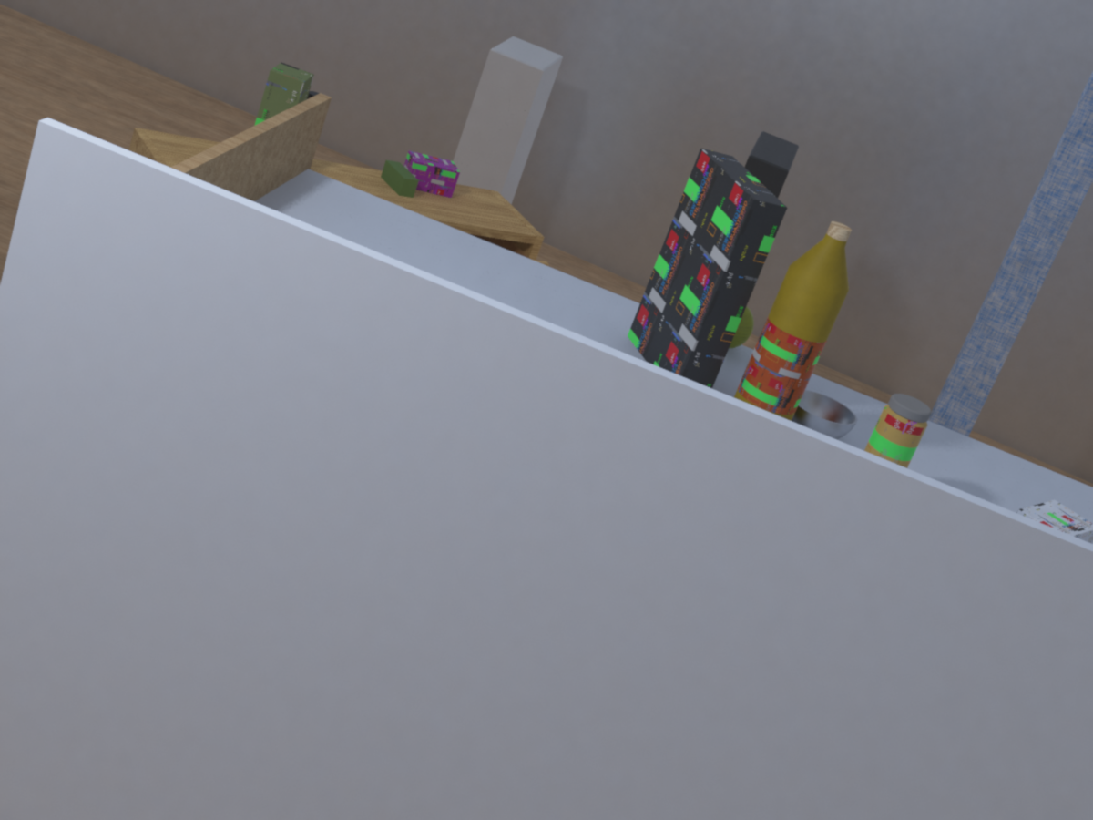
### Taking depth into account, what's the distance between the bowl near <824, 415> and the box near <706, 269> in feet? A rough figure will do. Reply in plain English.
About 1 foot, straight-line.

### Any idea how far pixel <626, 85> is from the bottle near <798, 326> in feet? A rough figure will do. Reply in plain English.
Around 11 feet, point to point.

### Say the depth of pixel <962, 755>. In feet, please. A rough figure will do. Reply in plain English.
Depth: 6 feet.

### distance camera the bottle near <798, 326>
In feet, please. A rough figure will do. Reply in plain English.
The camera is 8 feet from the bottle near <798, 326>.

### At what distance from the camera does pixel <626, 85> appear in feet? A rough figure will do. Reply in plain English.
The depth is 18 feet.

